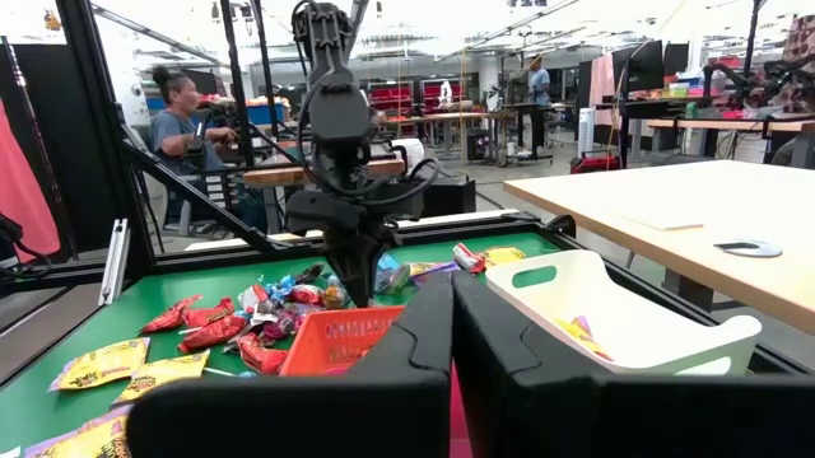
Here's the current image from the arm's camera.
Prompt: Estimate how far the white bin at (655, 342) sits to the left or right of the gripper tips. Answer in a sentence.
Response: With respect to the gripper tips, the lateral displacement of the white bin at (655, 342) is 21.7 cm to the right.

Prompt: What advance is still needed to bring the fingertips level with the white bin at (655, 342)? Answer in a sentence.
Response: The gripper's remaining advance to be level with the white bin at (655, 342) is 21.9 cm.

